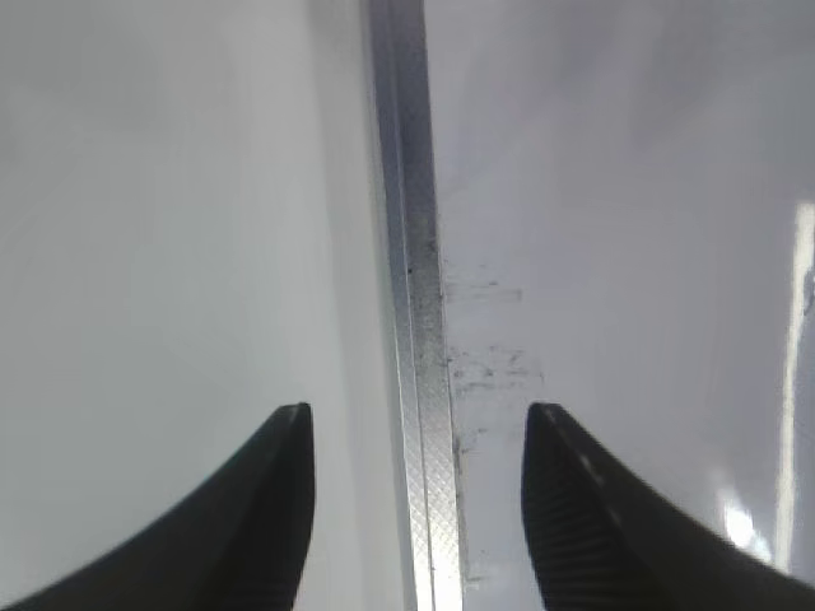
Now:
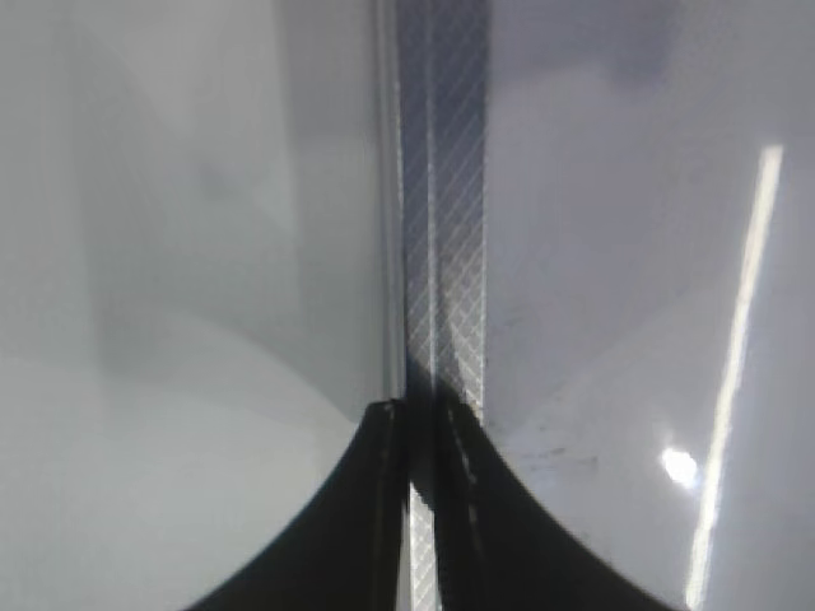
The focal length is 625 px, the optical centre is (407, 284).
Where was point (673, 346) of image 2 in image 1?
[577, 221]
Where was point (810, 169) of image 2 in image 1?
[662, 93]
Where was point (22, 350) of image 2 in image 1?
[146, 207]
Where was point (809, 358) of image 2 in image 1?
[684, 234]
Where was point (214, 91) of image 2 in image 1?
[263, 42]
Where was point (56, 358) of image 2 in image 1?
[166, 213]
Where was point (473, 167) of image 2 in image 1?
[426, 91]
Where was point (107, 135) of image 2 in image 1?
[201, 70]
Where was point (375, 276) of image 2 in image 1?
[366, 168]
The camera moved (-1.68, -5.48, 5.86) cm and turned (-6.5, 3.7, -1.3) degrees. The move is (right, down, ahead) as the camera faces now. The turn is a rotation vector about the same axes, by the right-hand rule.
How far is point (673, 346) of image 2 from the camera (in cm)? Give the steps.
Same point in image 1: (577, 221)
Lens distortion: small
Corrected for the turn = (577, 221) rotated by (6.5, -3.7, 1.3) degrees = (539, 153)
Parallax in y = 153 - 346 = -193 px
Pixels from centre = 153 - 284 = -131 px
Depth = (focal length × move down - pixels from centre × move ahead) / parallax = (625 × (-5.48) - (-131) × 5.86) / (-193) = (-3425 - (-767.66)) / (-193) = -2657.34 / (-193) = 13.8 cm
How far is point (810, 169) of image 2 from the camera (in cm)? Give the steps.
Same point in image 1: (662, 93)
Lens distortion: small
Corrected for the turn = (662, 93) rotated by (6.5, -3.7, 1.3) degrees = (631, 24)
Parallax in x = 631 - 810 = -179 px
Pixels from centre = 631 - 407 = 224 px
Depth = (focal length × move right - pixels from centre × move ahead) / parallax = (625 × (-1.68) - 224 × 5.86) / (-179) = (-1050 - 1312.64) / (-179) = -2362.64 / (-179) = 13.2 cm
